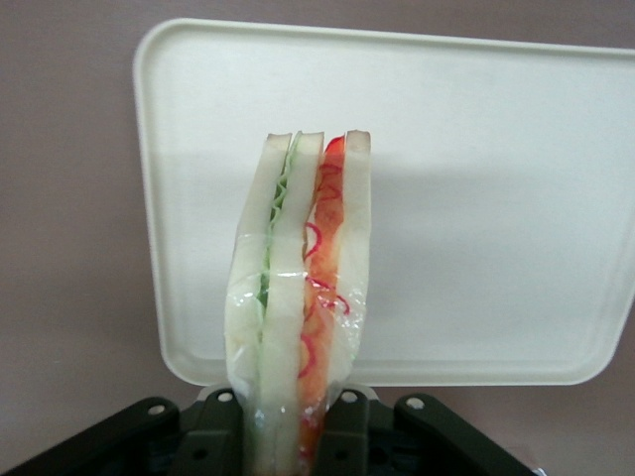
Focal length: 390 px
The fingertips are 137 mm off the work surface.
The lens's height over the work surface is 275 mm.
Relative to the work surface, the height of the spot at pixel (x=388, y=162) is 0 mm.
